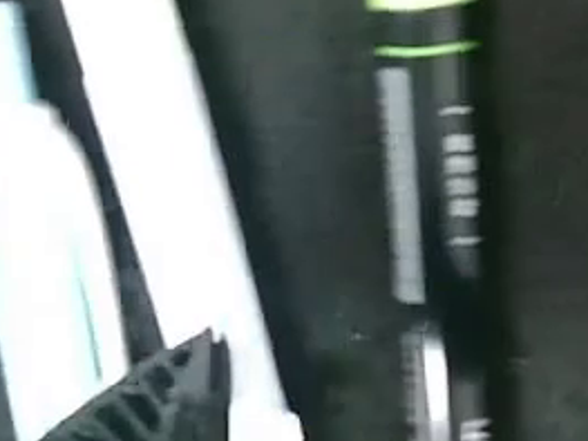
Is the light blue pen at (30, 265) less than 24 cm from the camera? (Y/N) Y
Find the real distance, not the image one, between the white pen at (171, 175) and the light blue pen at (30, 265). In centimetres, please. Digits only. 2.2
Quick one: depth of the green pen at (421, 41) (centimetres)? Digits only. 11.7
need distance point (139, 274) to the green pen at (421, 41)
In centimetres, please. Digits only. 4.9
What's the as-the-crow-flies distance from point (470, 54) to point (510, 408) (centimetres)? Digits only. 4.9
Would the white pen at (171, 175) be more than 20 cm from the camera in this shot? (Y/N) N
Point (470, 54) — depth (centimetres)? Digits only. 12.0
